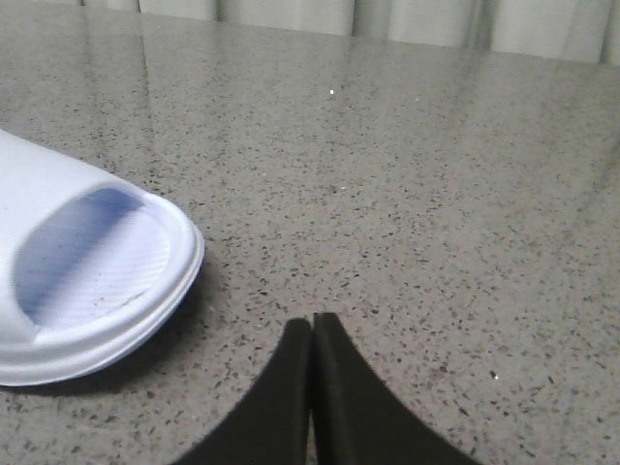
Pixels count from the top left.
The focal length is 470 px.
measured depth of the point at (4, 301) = 13.8 centimeters.
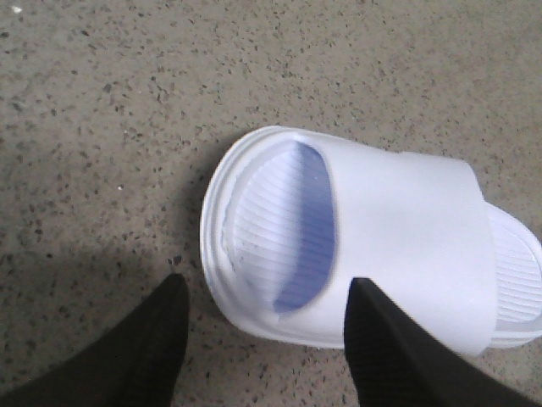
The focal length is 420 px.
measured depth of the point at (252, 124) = 21.1 centimeters.
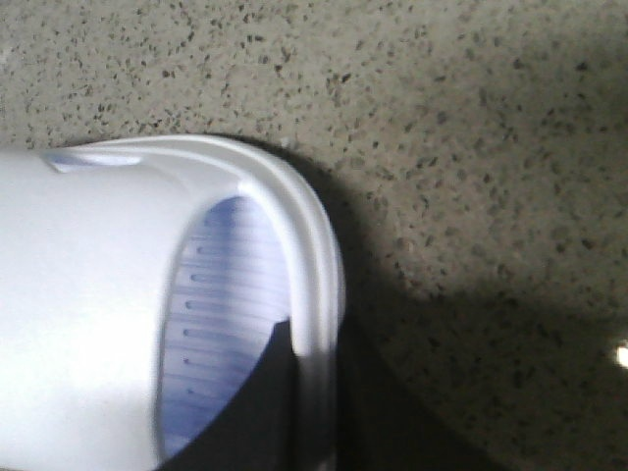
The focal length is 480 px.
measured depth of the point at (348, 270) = 13.7 centimeters.
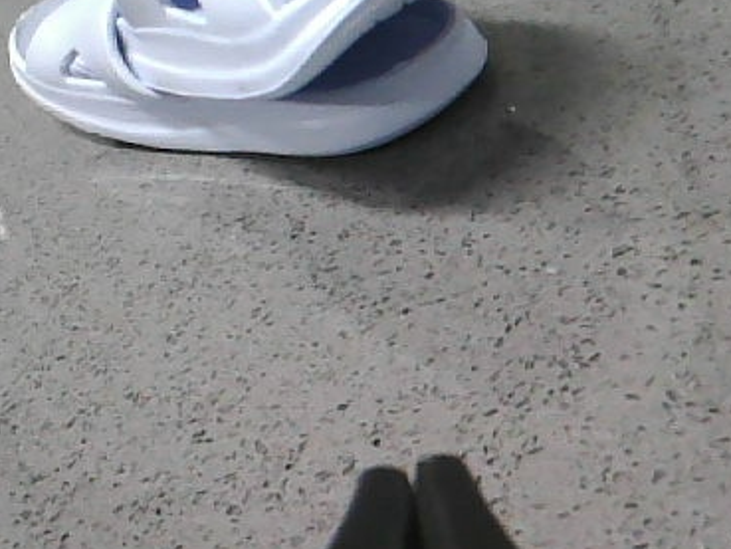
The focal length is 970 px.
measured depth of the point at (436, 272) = 26.4 centimeters.
